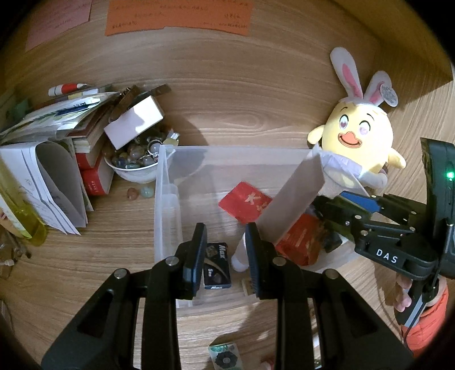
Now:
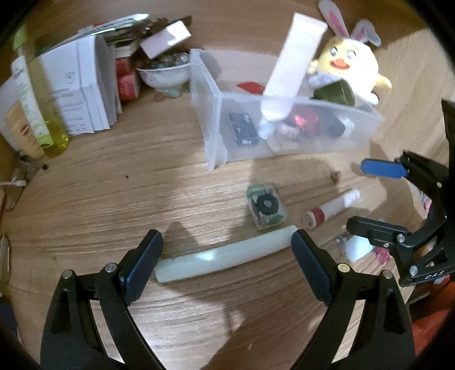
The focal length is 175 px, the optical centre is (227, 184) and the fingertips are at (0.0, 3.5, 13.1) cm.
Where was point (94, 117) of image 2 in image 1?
[62, 222]
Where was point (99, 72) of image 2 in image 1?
[53, 186]
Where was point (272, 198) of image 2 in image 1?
[231, 355]
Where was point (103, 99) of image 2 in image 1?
[65, 210]
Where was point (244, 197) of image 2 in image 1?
[207, 346]
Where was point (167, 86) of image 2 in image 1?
[139, 183]
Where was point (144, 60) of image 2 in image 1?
[112, 149]
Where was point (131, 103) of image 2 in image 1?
[103, 197]
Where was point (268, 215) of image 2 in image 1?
[225, 368]
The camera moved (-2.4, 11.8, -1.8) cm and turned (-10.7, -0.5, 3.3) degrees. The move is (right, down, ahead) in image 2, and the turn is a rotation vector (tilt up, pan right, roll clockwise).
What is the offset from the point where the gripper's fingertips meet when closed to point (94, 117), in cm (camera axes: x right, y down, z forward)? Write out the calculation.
Same point in image 1: (62, 222)
Lens distortion: too large to triangulate
Depth ~ 16.3 cm
Right of the camera ~ -16.9 cm
Down from the camera ~ -8.6 cm
Offset = (right, down, depth) - fingertips = (-16.9, -8.6, 16.3) - (0.0, 3.5, 13.1) = (-16.9, -12.1, 3.2) cm
Would the fingertips close on that exact spot? no
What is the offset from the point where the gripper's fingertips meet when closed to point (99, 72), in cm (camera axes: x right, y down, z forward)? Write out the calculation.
Same point in image 1: (53, 186)
Lens distortion: too large to triangulate
Depth ~ 12.5 cm
Right of the camera ~ -14.3 cm
Down from the camera ~ -12.5 cm
Offset = (right, down, depth) - fingertips = (-14.3, -12.5, 12.5) - (0.0, 3.5, 13.1) = (-14.3, -16.0, -0.6) cm
Would the fingertips close on that exact spot? no
